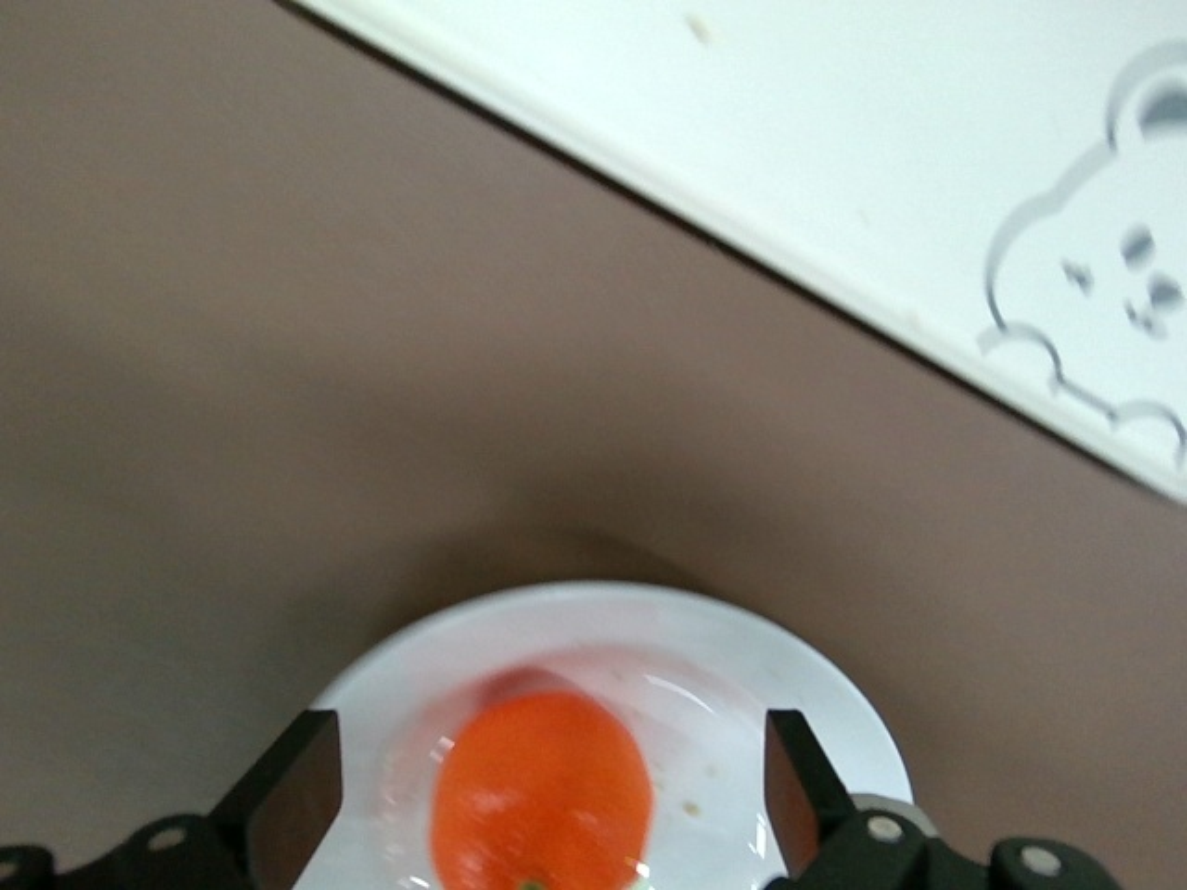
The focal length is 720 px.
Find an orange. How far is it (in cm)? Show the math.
Pixel: (542, 796)
Edge pixels: (434, 790), (651, 790)
Size in pixels = 651 − 434 = 217 px
Real size ≈ 7.3 cm
Depth = focal length × real size ÷ size in pixels = 720 × 7.3 ÷ 217 = 24.2 cm
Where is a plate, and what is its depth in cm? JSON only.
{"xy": [687, 666], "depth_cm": 24.3}
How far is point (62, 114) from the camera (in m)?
0.201
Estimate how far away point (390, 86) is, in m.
0.202
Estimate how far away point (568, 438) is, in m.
0.235
